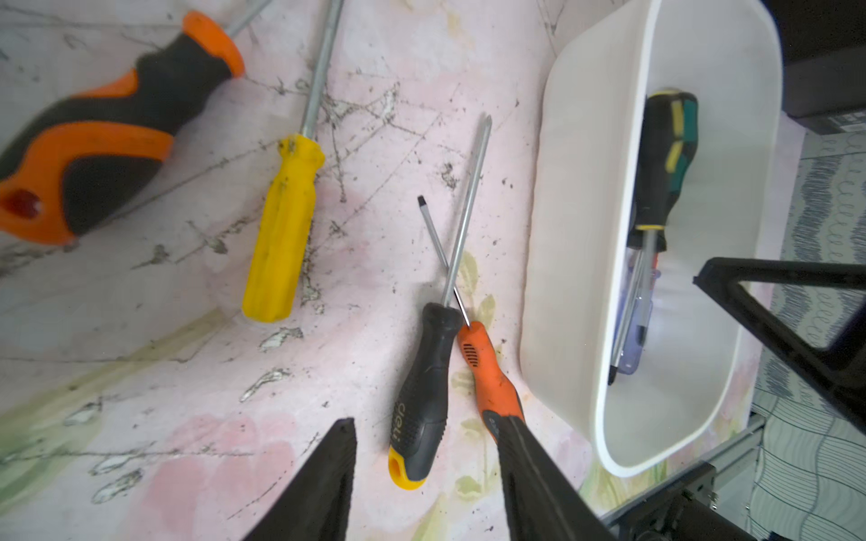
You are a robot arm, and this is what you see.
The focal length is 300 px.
Q: If the image centre were the origin and the x-axis pointed left, would the orange-grip screwdriver at pixel x=88, y=153's x value be positive or negative?
A: Positive.
Q: Facing the camera, which way do I nudge the black-and-yellow screwdriver at pixel x=419, y=418 so it gets nearer the orange-grip screwdriver at pixel x=88, y=153, my right or left?
A: Right.
Q: For a time-of-flight sensor at the lens, would the black-and-yellow screwdriver at pixel x=419, y=418 or the orange-grip screwdriver at pixel x=88, y=153 return its echo earlier? Answer the orange-grip screwdriver at pixel x=88, y=153 or the black-and-yellow screwdriver at pixel x=419, y=418.
A: The orange-grip screwdriver.
